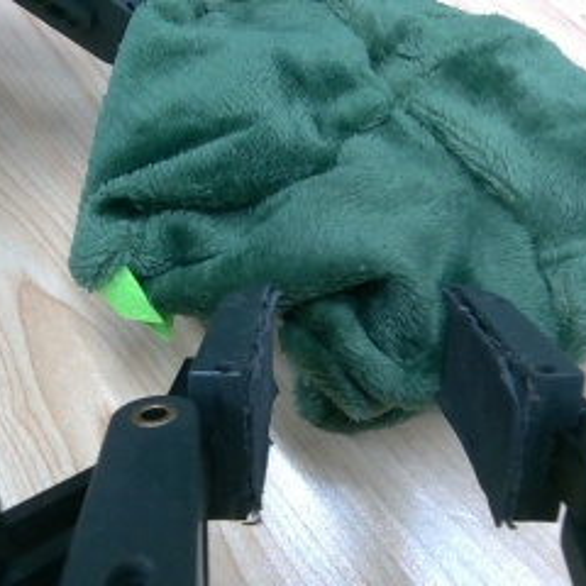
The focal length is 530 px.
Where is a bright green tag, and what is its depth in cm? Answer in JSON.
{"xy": [130, 299], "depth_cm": 13.0}
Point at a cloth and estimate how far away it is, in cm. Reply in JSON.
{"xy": [372, 157], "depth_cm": 13.3}
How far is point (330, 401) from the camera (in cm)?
12.8
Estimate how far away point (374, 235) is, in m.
0.118
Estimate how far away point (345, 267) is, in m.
0.116
